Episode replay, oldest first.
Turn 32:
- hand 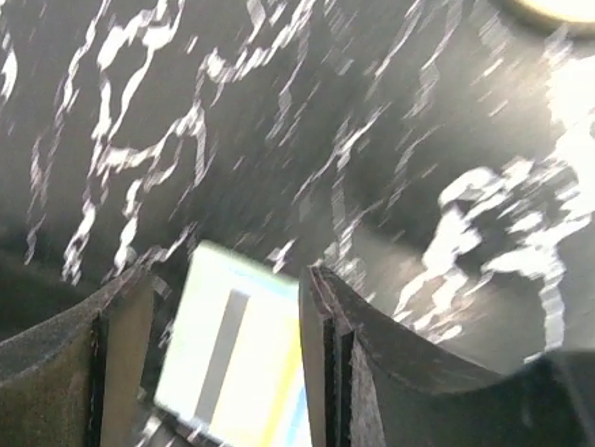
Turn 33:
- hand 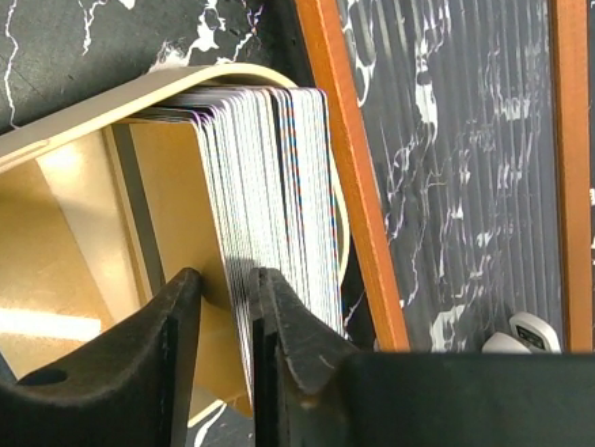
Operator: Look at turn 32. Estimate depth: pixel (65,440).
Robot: 7.2 cm.
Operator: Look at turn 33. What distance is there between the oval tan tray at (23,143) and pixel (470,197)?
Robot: 24.9 cm.
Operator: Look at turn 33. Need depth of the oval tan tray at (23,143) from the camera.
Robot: 12.7 cm.
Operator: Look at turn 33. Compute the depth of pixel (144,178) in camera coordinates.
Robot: 15.6 cm.
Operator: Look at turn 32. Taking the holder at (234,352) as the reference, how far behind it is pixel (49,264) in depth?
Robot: 5.8 cm.
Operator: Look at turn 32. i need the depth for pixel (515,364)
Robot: 24.8 cm.
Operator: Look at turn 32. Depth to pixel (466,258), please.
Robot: 25.0 cm.
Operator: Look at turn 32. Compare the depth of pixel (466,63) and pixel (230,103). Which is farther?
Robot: Pixel (230,103).
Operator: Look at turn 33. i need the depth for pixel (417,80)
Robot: 26.3 cm.
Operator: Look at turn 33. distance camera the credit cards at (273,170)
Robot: 14.7 cm.
